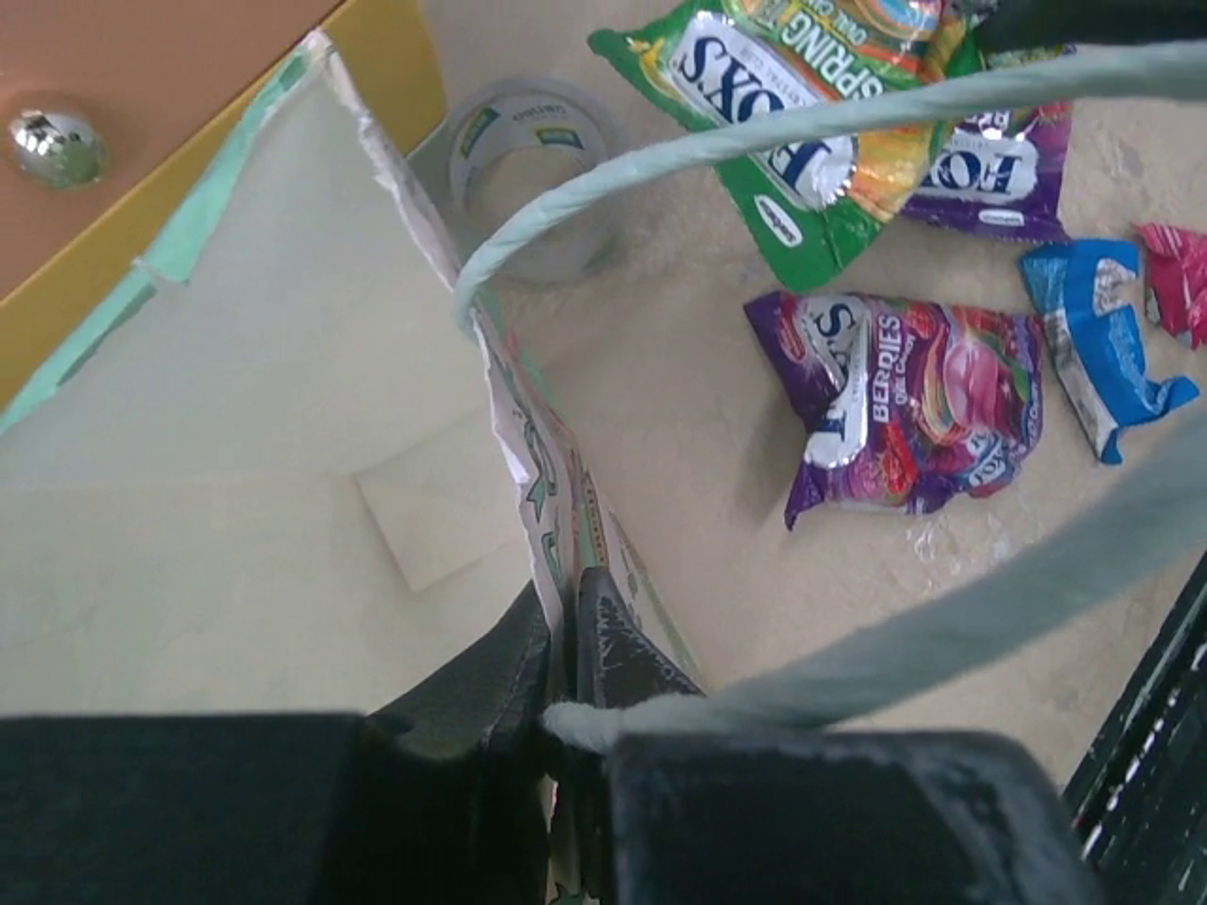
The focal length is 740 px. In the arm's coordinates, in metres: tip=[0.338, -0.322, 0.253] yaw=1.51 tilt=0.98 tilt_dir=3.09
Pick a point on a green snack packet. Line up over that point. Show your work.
Green snack packet: pixel (723, 61)
Spot straight below the gripper: (596, 574)
Gap right in the picture ≈ 0.048 m
Gap up in the picture ≈ 0.182 m
Picture right, in the arm's axes = (cos(yaw), sin(yaw)) = (cos(1.51), sin(1.51)) = (0.061, 0.998)
Picture up, in the arm's axes = (-sin(yaw), cos(yaw)) = (-0.998, 0.061)
Move = gap right × picture right + gap up × picture up = 0.048 × (0.061, 0.998) + 0.182 × (-0.998, 0.061) = (-0.179, 0.059) m
New position = tip + move = (0.338, -0.322) + (-0.179, 0.059) = (0.159, -0.263) m
Distance to move = √((-0.179)² + 0.059²) = 0.188 m
Lined up to begin with (within 0.02 m)? 0.188 ≥ 0.02, so no
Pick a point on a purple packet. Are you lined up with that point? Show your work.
Purple packet: pixel (928, 415)
Spot straight below the gripper: (596, 574)
Gap right in the picture ≈ 0.154 m
Gap up in the picture ≈ 0.071 m
Picture right, in the arm's axes = (cos(yaw), sin(yaw)) = (cos(1.51), sin(1.51)) = (0.061, 0.998)
Picture up, in the arm's axes = (-sin(yaw), cos(yaw)) = (-0.998, 0.061)
Move = gap right × picture right + gap up × picture up = 0.154 × (0.061, 0.998) + 0.071 × (-0.998, 0.061) = (-0.061, 0.158) m
New position = tip + move = (0.338, -0.322) + (-0.061, 0.158) = (0.277, -0.164) m
Distance to move = √((-0.061)² + 0.158²) = 0.169 m
Lined up (within 0.02 m)? 0.169 ≥ 0.02, so no
